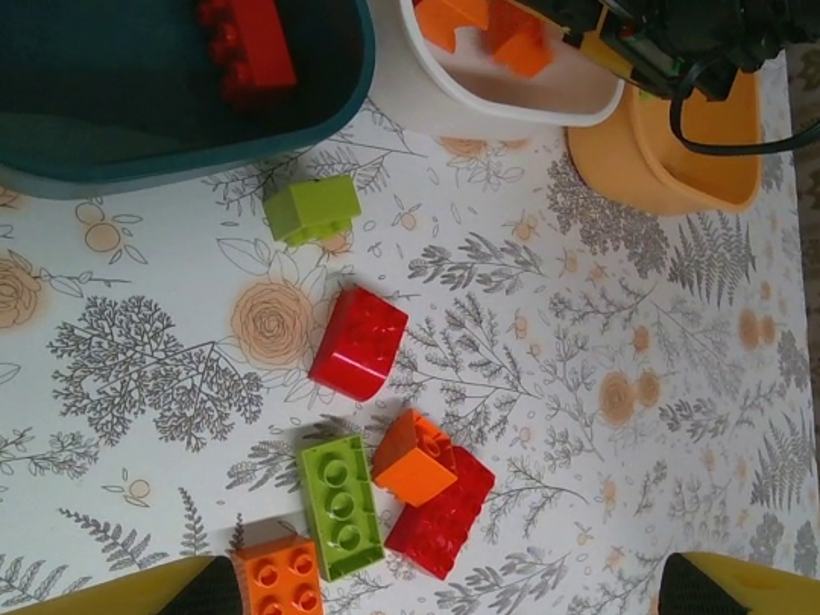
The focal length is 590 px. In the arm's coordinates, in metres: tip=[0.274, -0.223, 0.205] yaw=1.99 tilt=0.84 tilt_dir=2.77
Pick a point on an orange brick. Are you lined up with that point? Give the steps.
Orange brick: pixel (275, 570)
Going straight down, the gripper lands at: (159, 489)
Error right in the image ≈ 0.041 m
Error up in the image ≈ -0.035 m
Image right, in the arm's axes = (cos(yaw), sin(yaw)) = (cos(1.99), sin(1.99)) = (-0.407, 0.913)
Image up, in the arm's axes = (-sin(yaw), cos(yaw)) = (-0.913, -0.407)
Move = error right × image right + error up × image up = 0.041 × (-0.407, 0.913) + (-0.035) × (-0.913, -0.407) = (0.015, 0.052) m
Target = tip + move = (0.274, -0.223) + (0.015, 0.052) = (0.289, -0.171) m
Distance to move = √(0.015² + 0.052²) = 0.054 m
Lined up (within 0.02 m)? 0.054 ≥ 0.02, so no
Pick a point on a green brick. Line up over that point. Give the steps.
Green brick: pixel (339, 507)
Going straight down, the gripper lands at: (159, 489)
Error right in the image ≈ 0.079 m
Error up in the image ≈ -0.014 m
Image right, in the arm's axes = (cos(yaw), sin(yaw)) = (cos(1.99), sin(1.99)) = (-0.407, 0.913)
Image up, in the arm's axes = (-sin(yaw), cos(yaw)) = (-0.913, -0.407)
Move = error right × image right + error up × image up = 0.079 × (-0.407, 0.913) + (-0.014) × (-0.913, -0.407) = (-0.019, 0.078) m
Target = tip + move = (0.274, -0.223) + (-0.019, 0.078) = (0.255, -0.145) m
Distance to move = √((-0.019)² + 0.078²) = 0.080 m
Lined up before moving (within 0.02 m)? 0.080 ≥ 0.02, so no
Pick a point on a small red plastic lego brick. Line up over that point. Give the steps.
Small red plastic lego brick: pixel (366, 327)
Going straight down, the gripper lands at: (159, 489)
Error right in the image ≈ 0.085 m
Error up in the image ≈ 0.072 m
Image right, in the arm's axes = (cos(yaw), sin(yaw)) = (cos(1.99), sin(1.99)) = (-0.407, 0.913)
Image up, in the arm's axes = (-sin(yaw), cos(yaw)) = (-0.913, -0.407)
Move = error right × image right + error up × image up = 0.085 × (-0.407, 0.913) + 0.072 × (-0.913, -0.407) = (-0.100, 0.048) m
Target = tip + move = (0.274, -0.223) + (-0.100, 0.048) = (0.174, -0.175) m
Distance to move = √((-0.100)² + 0.048²) = 0.111 m
Lined up before moving (within 0.02 m)? 0.111 ≥ 0.02, so no
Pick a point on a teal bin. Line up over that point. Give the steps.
Teal bin: pixel (79, 97)
Going straight down, the gripper lands at: (159, 489)
Error right in the image ≈ -0.036 m
Error up in the image ≈ 0.154 m
Image right, in the arm's axes = (cos(yaw), sin(yaw)) = (cos(1.99), sin(1.99)) = (-0.407, 0.913)
Image up, in the arm's axes = (-sin(yaw), cos(yaw)) = (-0.913, -0.407)
Move = error right × image right + error up × image up = -0.036 × (-0.407, 0.913) + 0.154 × (-0.913, -0.407) = (-0.126, -0.096) m
Target = tip + move = (0.274, -0.223) + (-0.126, -0.096) = (0.148, -0.319) m
Distance to move = √((-0.126)² + (-0.096)²) = 0.158 m
Lined up before moving (within 0.02 m)? 0.158 ≥ 0.02, so no
